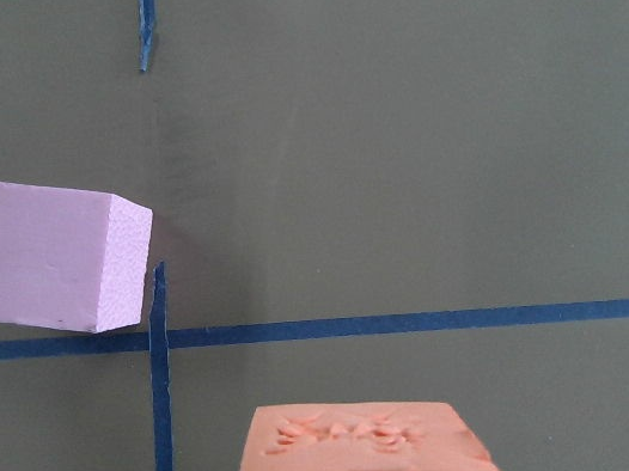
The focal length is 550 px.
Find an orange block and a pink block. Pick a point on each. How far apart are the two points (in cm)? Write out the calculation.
Orange block: pixel (371, 458), depth ≈ 13.1 cm
Pink block: pixel (48, 255), depth ≈ 23.5 cm
Gap across the image ≈ 13.5 cm
Depth gap = 23.5 − 13.1 = 10.4 cm
Straight-line distance = √(gap across the image² + depth gap²) = √(13.5² + 10.4²) = 17.0 cm
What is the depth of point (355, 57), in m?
0.306
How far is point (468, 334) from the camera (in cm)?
29.3
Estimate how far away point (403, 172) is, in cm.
30.0
